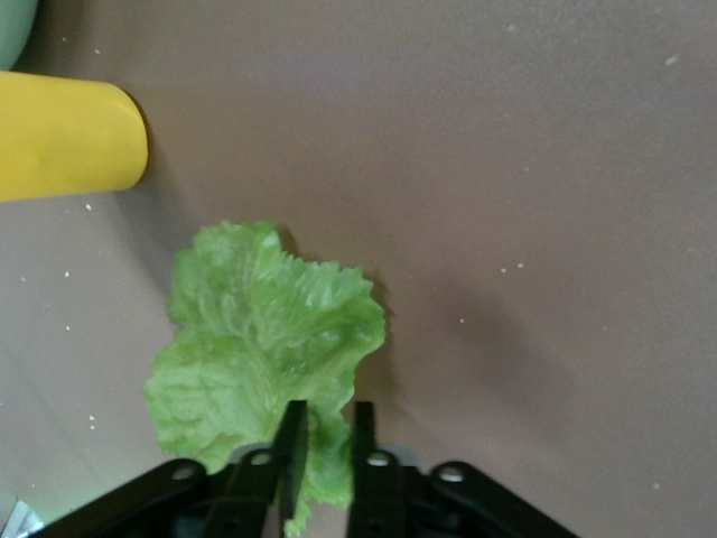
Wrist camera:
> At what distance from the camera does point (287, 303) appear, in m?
About 0.148 m
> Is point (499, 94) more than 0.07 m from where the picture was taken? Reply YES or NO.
YES
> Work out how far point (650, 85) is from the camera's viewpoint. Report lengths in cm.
About 9.9 cm
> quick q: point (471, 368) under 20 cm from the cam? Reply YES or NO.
YES
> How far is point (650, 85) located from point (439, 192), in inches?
About 2.2 in
